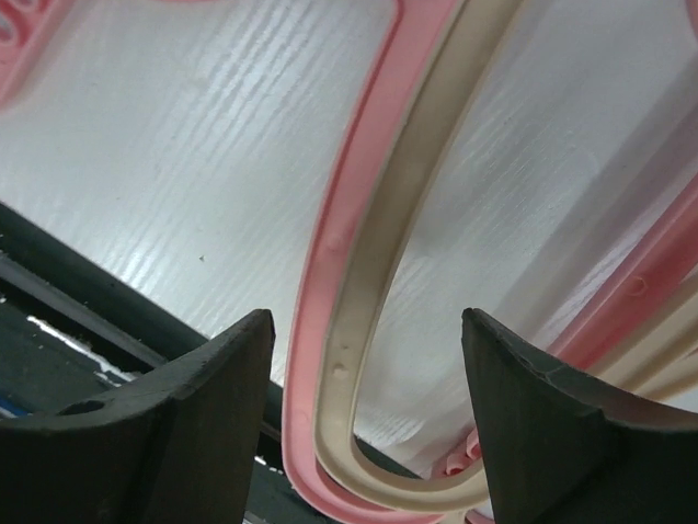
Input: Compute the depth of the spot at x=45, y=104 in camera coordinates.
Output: approx. 16.8 centimeters
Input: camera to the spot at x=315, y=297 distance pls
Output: approx. 17.7 centimeters
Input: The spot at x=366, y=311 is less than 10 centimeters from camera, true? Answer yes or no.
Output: no
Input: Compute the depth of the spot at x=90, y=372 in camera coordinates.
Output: approx. 22.2 centimeters
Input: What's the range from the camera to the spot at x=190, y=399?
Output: approx. 8.3 centimeters
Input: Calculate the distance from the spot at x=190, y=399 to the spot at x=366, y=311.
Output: approx. 8.7 centimeters
